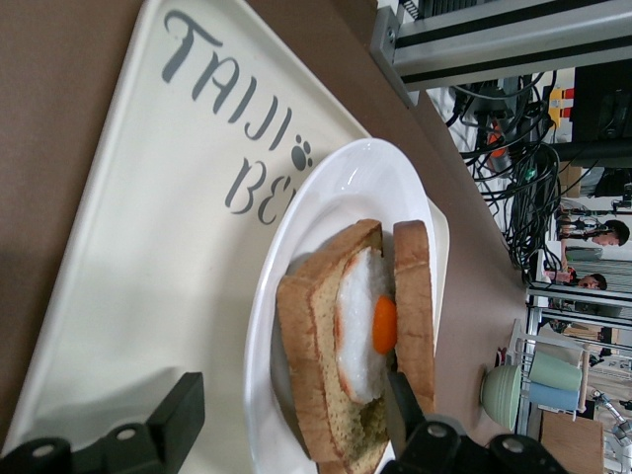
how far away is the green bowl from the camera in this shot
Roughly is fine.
28 inches
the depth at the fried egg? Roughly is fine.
9 inches
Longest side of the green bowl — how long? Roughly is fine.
4 inches
